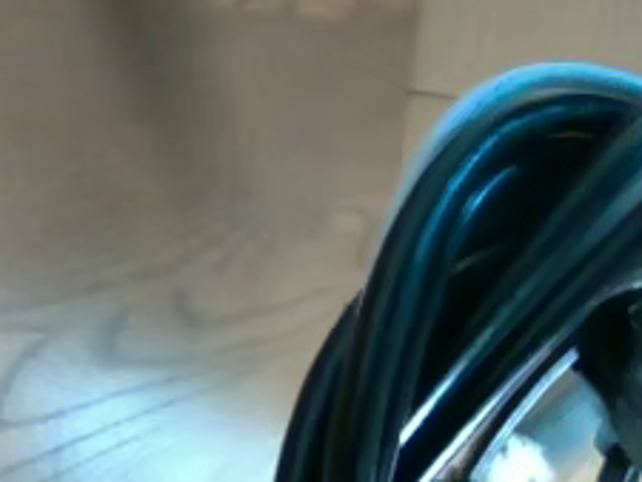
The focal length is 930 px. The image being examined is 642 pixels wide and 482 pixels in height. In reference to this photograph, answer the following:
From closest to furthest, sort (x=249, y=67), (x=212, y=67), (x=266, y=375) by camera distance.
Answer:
1. (x=212, y=67)
2. (x=249, y=67)
3. (x=266, y=375)

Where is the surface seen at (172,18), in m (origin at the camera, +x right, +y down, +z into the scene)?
(-0.087, -0.130, 0.551)

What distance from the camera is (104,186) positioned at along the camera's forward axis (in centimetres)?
51.9

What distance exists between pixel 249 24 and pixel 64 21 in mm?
189

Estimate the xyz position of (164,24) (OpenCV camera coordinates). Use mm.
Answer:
(-90, -124, 542)

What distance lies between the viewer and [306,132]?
744 millimetres

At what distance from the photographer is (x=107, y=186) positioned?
52.2 centimetres

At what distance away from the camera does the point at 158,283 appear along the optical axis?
586 millimetres

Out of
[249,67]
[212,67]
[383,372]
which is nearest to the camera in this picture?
[383,372]

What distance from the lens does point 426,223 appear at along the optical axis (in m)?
0.104

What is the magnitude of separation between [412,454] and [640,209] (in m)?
0.042

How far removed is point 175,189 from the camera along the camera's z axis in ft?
1.928

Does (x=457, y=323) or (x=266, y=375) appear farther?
(x=266, y=375)

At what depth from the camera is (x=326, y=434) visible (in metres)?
0.095

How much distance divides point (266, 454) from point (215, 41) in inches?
14.52

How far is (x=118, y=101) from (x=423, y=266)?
439 mm

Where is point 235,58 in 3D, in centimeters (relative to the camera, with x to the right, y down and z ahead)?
(-5.7, -12.1, 62.5)

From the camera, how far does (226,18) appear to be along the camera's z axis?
0.604 meters

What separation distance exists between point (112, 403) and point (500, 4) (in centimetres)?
55.8

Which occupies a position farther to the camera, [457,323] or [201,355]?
[201,355]

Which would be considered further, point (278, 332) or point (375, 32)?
point (375, 32)

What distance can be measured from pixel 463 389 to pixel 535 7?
0.845m

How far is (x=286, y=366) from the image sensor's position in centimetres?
79.6
